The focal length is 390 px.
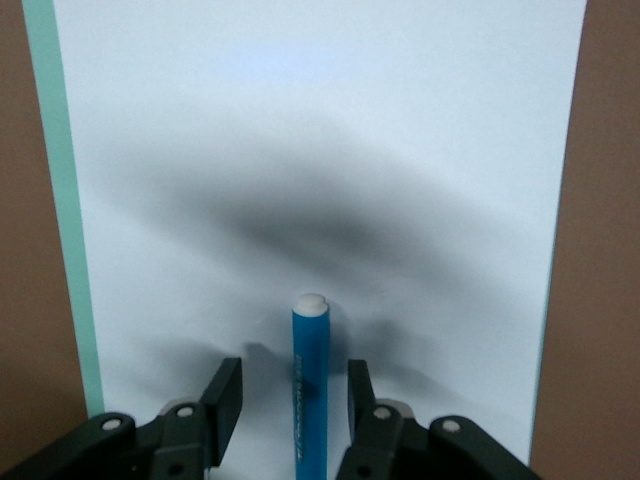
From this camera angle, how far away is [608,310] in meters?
0.174

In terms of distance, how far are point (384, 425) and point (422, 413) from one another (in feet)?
0.286

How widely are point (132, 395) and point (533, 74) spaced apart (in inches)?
9.13

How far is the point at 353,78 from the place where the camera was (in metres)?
0.157

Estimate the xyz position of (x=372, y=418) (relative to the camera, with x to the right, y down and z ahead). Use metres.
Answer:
(0.015, 0.052, 0.114)

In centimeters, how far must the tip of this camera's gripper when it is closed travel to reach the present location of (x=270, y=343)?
2.5

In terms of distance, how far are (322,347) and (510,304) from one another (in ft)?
0.286

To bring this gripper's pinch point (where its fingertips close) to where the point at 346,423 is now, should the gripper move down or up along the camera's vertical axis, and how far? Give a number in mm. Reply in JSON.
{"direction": "down", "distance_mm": 29}

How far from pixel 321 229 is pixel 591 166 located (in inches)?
4.62

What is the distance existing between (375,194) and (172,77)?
98 millimetres

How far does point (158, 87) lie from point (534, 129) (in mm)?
157

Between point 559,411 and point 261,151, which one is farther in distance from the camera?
point 559,411

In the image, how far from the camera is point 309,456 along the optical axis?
0.181 m

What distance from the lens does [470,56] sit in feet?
0.506

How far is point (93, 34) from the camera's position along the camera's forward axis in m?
0.157

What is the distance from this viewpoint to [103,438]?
102 millimetres

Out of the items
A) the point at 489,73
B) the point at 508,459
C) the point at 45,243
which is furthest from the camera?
the point at 45,243

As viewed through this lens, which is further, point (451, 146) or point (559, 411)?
point (559, 411)

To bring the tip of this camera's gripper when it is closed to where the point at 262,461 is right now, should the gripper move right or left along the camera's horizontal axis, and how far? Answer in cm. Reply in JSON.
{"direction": "left", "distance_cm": 1.9}

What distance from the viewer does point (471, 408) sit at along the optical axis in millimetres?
185

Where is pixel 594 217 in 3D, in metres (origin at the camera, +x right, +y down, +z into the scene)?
(0.118, -0.010, 0.166)

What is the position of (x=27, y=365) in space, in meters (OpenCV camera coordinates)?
(-0.145, 0.061, 0.189)

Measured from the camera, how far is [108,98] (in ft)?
0.531

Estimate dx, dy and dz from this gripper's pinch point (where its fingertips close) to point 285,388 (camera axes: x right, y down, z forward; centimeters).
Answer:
(-0.7, 1.1, 2.2)

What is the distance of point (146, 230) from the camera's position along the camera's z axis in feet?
0.567

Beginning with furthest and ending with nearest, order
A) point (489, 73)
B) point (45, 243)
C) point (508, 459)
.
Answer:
point (45, 243) > point (489, 73) > point (508, 459)
